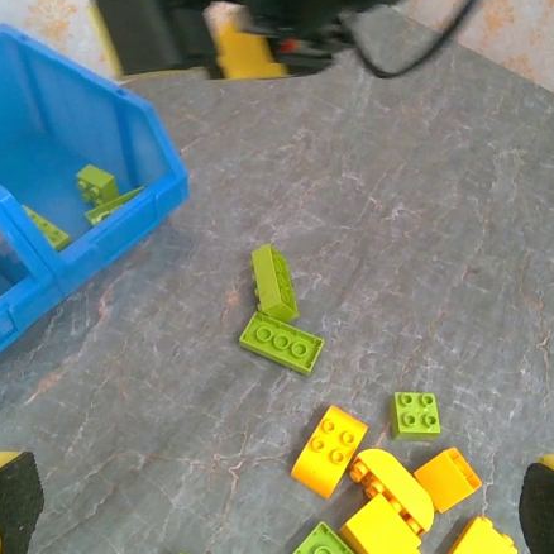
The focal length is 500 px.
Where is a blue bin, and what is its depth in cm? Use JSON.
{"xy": [6, 110], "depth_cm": 52.0}
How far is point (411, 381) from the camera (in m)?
0.412
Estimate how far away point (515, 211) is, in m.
0.537
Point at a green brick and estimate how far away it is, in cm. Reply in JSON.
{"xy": [271, 338], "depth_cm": 41.5}
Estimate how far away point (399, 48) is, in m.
0.722
